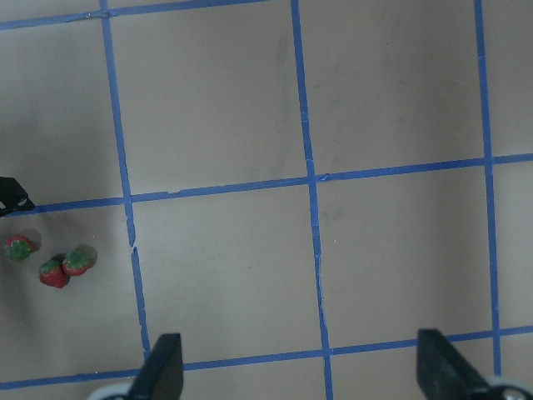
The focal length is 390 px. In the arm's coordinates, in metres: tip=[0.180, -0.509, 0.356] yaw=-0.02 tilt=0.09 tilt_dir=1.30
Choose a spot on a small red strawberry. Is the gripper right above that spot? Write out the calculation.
Small red strawberry: pixel (52, 275)
Where the gripper would land: (274, 239)
Offset right in the image ~ -0.282 m
Offset up in the image ~ -0.035 m
Image right, in the arm's axes = (cos(yaw), sin(yaw)) = (cos(-0.02), sin(-0.02)) = (1.000, -0.020)
Image up, in the arm's axes = (-sin(yaw), cos(yaw)) = (0.020, 1.000)
Move = offset right * image right + offset up * image up = -0.282 * (1.000, -0.020) + (-0.035) * (0.020, 1.000) = (-0.283, -0.029) m
Target = tip + move = (0.180, -0.509) + (-0.283, -0.029) = (-0.103, -0.538) m
Length of the move = sqrt((-0.283)**2 + (-0.029)**2) = 0.284 m
Lined up (within 0.02 m)? 0.284 >= 0.02, so no
